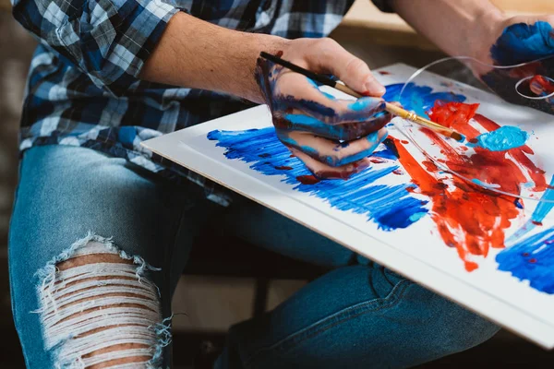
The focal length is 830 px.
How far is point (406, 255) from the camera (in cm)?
61.0
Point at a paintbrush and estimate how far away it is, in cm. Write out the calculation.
Pixel: (355, 94)
Edge pixels: (259, 53), (463, 138)
Span in the image = √((463 - 259)² + (138 - 53)²) = 221 px
True span ≈ 17.5 cm
Depth = focal length × true span / span in the image = 830 × 17.5 / 221 = 65.7 cm
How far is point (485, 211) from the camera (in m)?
0.662
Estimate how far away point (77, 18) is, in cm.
72.9
